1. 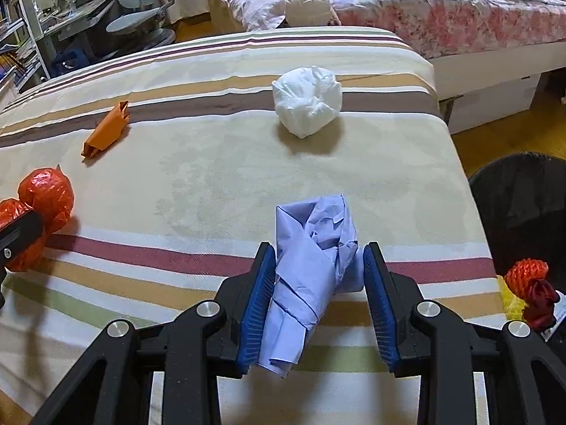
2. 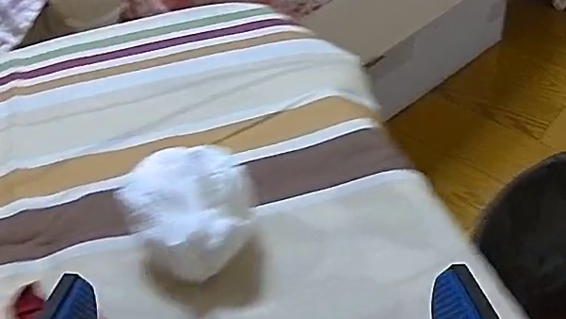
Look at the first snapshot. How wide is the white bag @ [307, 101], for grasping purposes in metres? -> 0.046
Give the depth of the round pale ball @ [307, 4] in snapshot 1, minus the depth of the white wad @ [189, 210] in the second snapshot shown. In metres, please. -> 0.303
